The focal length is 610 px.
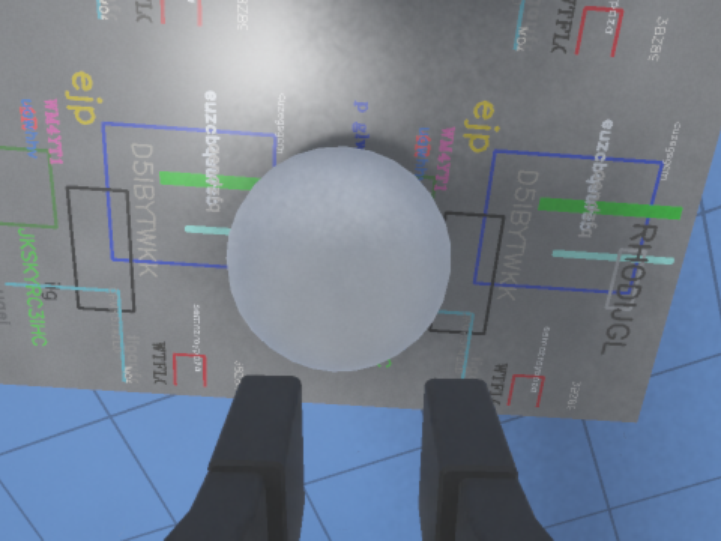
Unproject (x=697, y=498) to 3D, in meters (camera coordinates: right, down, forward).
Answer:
(0.140, 0.095, 0.259)

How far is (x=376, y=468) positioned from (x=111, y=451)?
107 mm

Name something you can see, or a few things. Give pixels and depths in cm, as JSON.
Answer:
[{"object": "book", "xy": [224, 92], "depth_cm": 16.9}, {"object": "ball", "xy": [338, 259], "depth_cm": 12.9}]

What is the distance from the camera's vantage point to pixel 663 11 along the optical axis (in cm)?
16.5

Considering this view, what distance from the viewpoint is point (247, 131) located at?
173 mm

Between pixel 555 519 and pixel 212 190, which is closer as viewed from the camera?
pixel 212 190

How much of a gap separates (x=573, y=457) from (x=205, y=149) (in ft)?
0.61

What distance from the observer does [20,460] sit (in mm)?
245

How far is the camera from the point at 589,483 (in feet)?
0.83

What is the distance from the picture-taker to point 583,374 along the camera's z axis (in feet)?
0.67

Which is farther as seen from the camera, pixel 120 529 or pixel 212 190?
pixel 120 529

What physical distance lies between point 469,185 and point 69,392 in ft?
0.56

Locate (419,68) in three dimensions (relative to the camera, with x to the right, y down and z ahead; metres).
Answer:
(0.016, -0.055, 0.168)

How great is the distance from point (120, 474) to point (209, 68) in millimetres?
171

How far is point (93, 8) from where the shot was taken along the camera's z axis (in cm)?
16.0

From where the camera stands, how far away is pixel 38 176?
176mm

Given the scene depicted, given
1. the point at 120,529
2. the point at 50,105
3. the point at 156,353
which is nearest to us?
the point at 50,105

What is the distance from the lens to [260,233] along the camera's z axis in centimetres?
13.5
